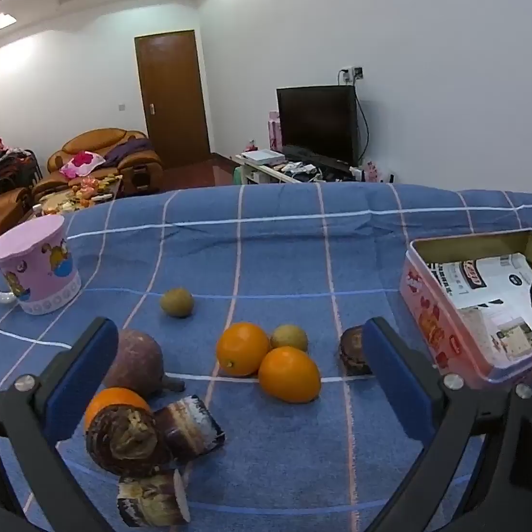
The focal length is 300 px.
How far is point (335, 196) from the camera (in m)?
0.312
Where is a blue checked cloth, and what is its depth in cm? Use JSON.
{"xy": [271, 244], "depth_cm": 30.4}
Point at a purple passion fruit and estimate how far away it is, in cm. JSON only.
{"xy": [139, 362], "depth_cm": 15.9}
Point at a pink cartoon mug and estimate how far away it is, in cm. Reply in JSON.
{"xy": [33, 266], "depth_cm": 24.4}
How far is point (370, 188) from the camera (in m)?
0.310
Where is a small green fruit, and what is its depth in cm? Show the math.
Location: (289, 336)
Opposite edges: (270, 335), (308, 339)
Apparent size = sqrt((308 - 270)**2 + (339 - 335)**2) = 38 px
Real size ~ 2.6 cm
Distance = focal length * real size / apparent size = 300 * 2.6 / 38 = 20.5 cm
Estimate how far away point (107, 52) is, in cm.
327.3
